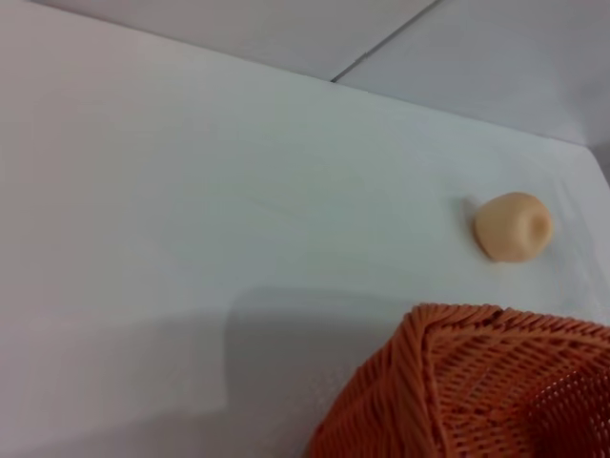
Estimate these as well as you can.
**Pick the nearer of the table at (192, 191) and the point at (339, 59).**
The table at (192, 191) sits closer.

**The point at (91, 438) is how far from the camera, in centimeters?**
About 25.0 cm.

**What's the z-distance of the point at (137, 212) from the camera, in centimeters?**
Looks like 30.5 cm.

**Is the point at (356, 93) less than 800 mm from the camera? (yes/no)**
yes

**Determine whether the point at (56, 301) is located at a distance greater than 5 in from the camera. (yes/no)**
yes

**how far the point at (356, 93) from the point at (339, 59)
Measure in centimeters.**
Around 5.2 cm.

